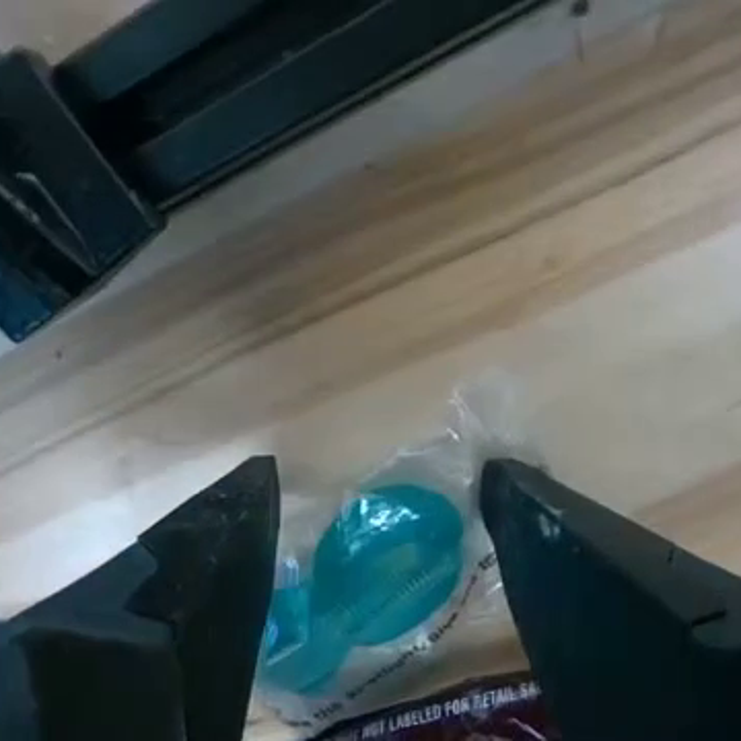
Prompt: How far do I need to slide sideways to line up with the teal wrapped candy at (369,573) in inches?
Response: left 0.2

